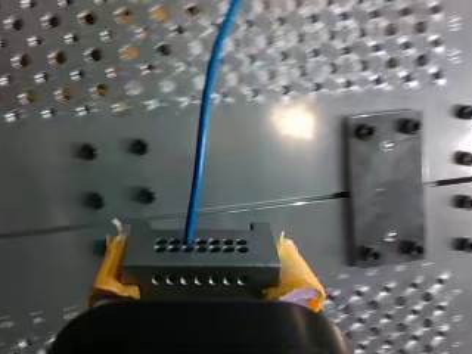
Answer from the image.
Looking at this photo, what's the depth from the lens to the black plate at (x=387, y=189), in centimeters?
around 28.7 centimeters
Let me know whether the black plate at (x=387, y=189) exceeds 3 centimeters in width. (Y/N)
Y
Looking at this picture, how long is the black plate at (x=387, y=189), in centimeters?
around 10.0 centimeters
